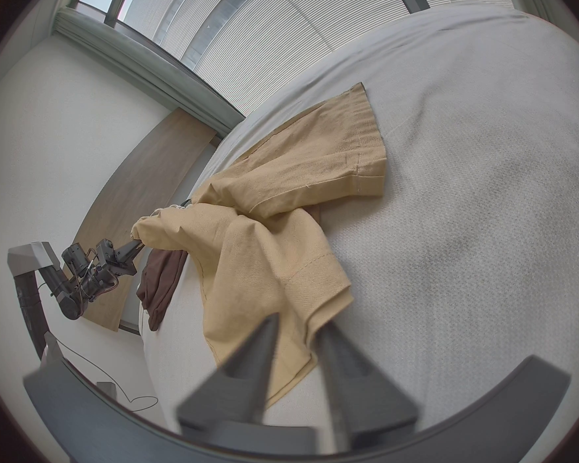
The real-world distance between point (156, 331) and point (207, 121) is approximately 138 cm.
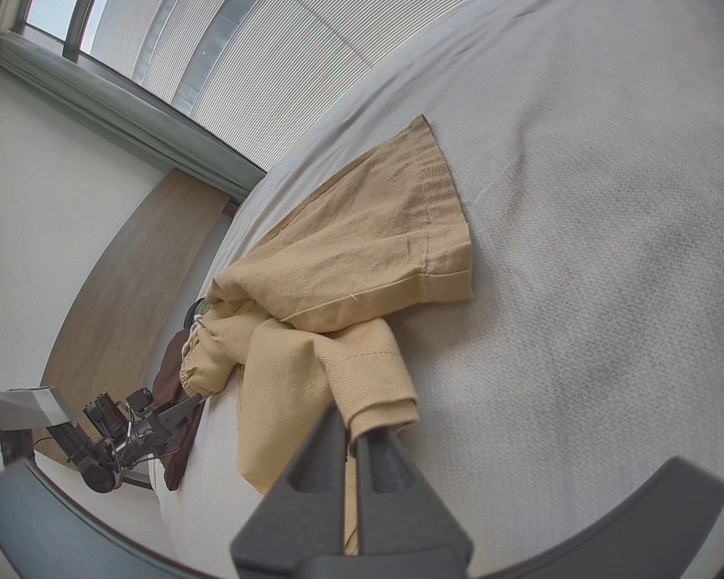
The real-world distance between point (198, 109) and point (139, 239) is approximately 74 cm.
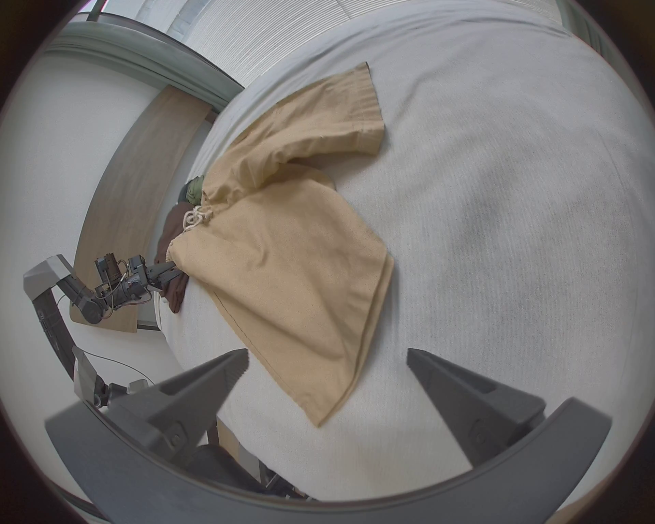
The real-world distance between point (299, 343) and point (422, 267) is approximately 13 cm.
